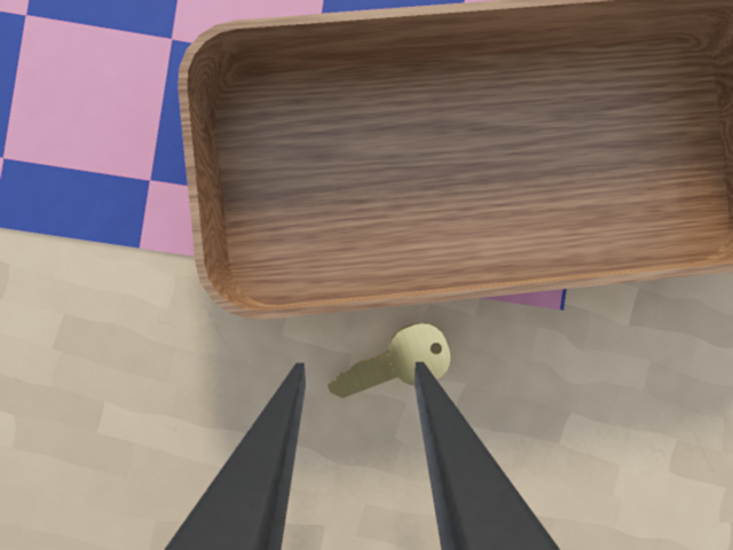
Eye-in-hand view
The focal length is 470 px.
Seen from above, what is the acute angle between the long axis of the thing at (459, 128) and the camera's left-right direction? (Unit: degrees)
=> 6
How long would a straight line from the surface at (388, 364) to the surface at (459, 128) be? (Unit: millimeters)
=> 80
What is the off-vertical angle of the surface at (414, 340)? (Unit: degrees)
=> 90
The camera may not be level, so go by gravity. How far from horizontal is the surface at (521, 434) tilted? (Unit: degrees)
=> 0
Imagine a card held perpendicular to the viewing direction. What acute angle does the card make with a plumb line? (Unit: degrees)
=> 87
